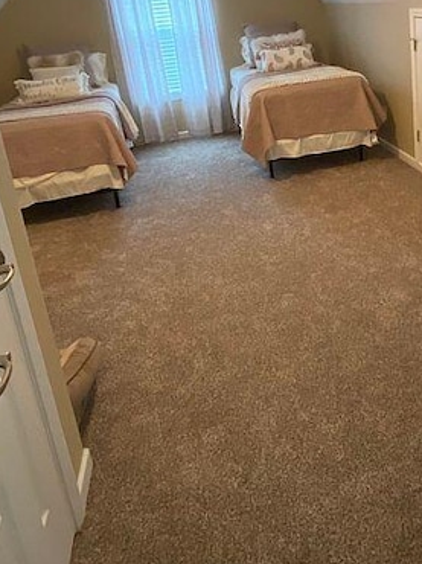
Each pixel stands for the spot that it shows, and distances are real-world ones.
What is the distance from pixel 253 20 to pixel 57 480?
4965 millimetres

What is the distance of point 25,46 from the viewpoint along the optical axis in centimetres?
528

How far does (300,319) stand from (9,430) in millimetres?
1582

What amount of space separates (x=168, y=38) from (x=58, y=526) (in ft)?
15.7

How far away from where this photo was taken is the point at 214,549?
1.77 m

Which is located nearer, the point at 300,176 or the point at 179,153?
the point at 300,176

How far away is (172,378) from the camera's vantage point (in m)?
2.46

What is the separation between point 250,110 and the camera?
13.3ft

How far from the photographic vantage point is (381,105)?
13.8ft

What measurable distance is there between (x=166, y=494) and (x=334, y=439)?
22.4 inches

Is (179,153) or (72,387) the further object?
(179,153)

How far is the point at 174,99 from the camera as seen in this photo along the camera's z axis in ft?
18.4

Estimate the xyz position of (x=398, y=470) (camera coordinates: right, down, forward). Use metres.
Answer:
(0.62, 0.58, 1.82)

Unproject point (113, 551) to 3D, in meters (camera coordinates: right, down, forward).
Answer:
(-0.24, 0.72, 1.85)

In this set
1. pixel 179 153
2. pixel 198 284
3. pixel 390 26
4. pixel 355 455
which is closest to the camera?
pixel 355 455

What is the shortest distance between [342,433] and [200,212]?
7.48 ft

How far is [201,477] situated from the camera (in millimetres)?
2003

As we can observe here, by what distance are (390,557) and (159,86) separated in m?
4.95

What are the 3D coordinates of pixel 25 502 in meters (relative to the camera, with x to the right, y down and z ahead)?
(-0.33, 0.39, 1.24)

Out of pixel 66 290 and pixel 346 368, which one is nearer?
pixel 346 368

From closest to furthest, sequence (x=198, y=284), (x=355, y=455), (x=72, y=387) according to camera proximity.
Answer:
(x=355, y=455) → (x=72, y=387) → (x=198, y=284)

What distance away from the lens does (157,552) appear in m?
1.81

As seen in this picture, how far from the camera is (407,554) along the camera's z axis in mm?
1602
